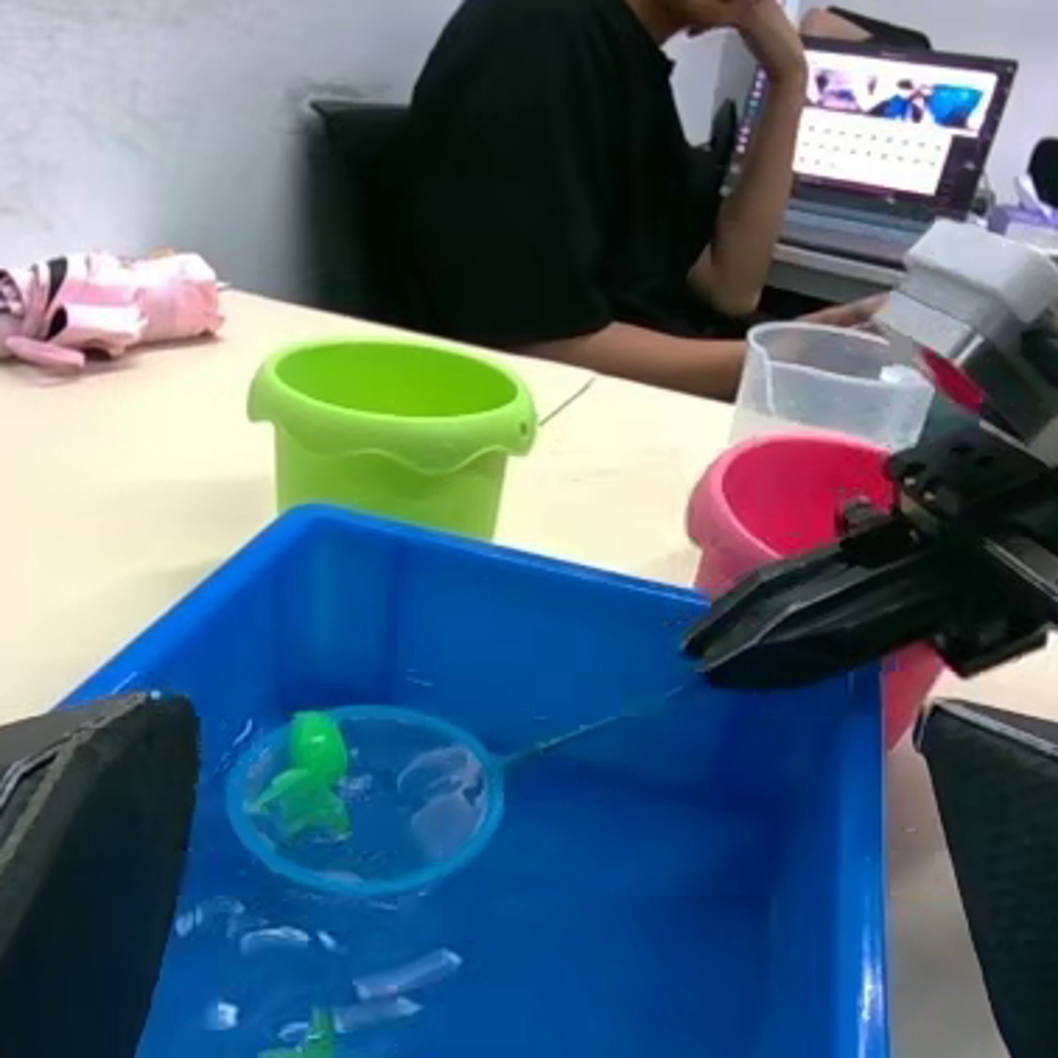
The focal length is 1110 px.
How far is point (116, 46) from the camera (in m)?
0.80
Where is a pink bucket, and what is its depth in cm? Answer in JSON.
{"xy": [771, 496], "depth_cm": 41.9}
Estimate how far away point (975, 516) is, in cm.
26.1
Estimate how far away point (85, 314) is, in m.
0.67
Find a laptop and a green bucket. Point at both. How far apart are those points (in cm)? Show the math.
Laptop: at (902, 124), depth ≈ 131.5 cm
Green bucket: at (404, 432), depth ≈ 38.9 cm
Gap across the image ≈ 76.1 cm
Depth gap = 131.5 − 38.9 = 92.6 cm
Distance = √(gap across the image² + depth gap²) = √(76.1² + 92.6²) = 119.9 cm
